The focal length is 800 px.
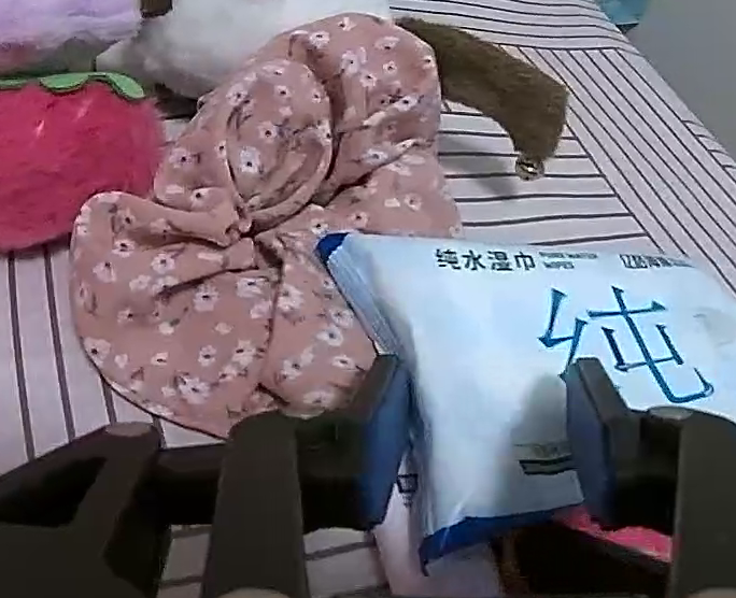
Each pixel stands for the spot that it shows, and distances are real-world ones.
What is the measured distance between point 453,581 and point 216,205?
10.1cm

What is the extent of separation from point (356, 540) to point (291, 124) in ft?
0.331

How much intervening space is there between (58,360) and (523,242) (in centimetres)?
15.0

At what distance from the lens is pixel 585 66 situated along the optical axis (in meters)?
0.364

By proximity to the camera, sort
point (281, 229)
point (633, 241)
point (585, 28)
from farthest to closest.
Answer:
point (585, 28), point (633, 241), point (281, 229)

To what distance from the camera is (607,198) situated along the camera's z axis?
11.43 inches

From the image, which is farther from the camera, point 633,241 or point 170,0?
point 633,241

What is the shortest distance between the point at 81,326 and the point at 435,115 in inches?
4.43

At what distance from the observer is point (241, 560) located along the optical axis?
7.5 cm

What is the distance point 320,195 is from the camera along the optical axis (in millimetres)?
207

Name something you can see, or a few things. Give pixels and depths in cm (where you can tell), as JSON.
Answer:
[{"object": "crinkly white-and-blue plastic wet-wipe pack", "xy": [562, 359]}, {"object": "fluffy red strawberry plush", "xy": [44, 157], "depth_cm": 18.5}]

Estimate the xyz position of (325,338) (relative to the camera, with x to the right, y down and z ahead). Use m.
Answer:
(-0.010, 0.009, 0.181)

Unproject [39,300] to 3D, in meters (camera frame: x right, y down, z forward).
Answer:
(-0.085, 0.002, 0.194)

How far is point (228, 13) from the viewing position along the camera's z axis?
0.682 ft

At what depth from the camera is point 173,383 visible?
0.181m

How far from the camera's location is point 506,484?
0.500ft

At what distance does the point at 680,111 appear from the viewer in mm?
365

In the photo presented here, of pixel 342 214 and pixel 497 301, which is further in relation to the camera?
pixel 342 214
